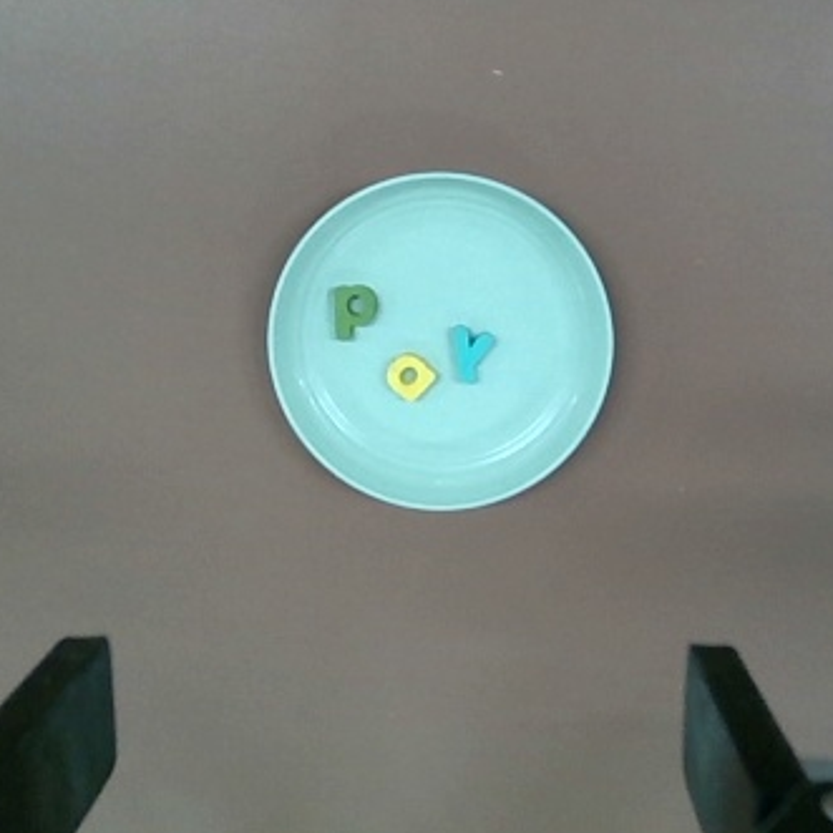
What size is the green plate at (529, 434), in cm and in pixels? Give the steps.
Real size ≈ 19.9 cm
Edge pixels: (268, 341), (612, 341)
Size in the image = 612 − 268 = 344 px
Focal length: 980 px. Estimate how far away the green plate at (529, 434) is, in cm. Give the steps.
Distance from the camera = focal length × real size ÷ size in the image = 980 × 19.9 ÷ 344 = 56.7 cm
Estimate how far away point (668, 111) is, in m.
0.56
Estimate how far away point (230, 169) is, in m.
0.57
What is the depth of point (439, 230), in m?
0.57
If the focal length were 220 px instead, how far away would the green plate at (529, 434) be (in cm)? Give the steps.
Distance from the camera = focal length × real size ÷ size in the image = 220 × 19.9 ÷ 344 = 12.7 cm
